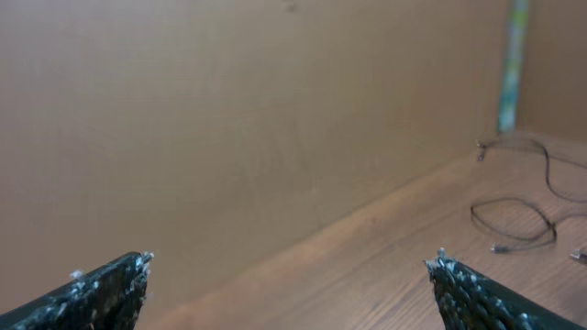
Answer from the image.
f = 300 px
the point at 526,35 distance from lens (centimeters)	84.6
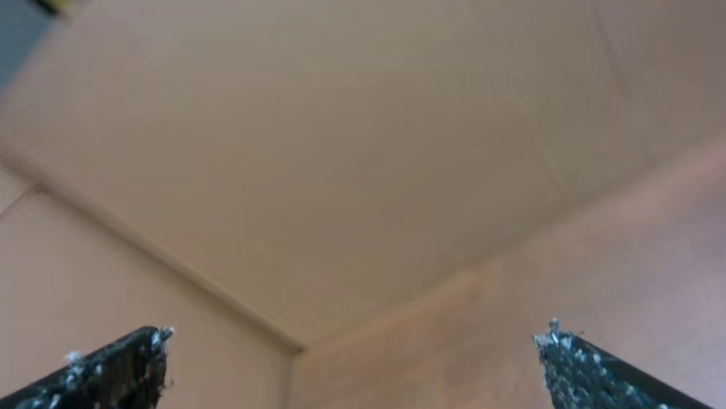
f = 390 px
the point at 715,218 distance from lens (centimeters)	58.0
